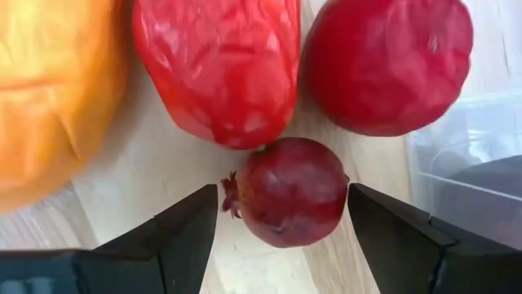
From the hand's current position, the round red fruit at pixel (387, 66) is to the right.
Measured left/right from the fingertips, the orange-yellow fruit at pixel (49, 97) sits 72 millimeters to the left.
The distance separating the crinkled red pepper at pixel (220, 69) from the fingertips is 56 millimeters.
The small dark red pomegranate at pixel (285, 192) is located 7 millimeters from the end effector's fingertips.
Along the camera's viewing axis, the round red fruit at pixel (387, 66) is 93 millimeters out.
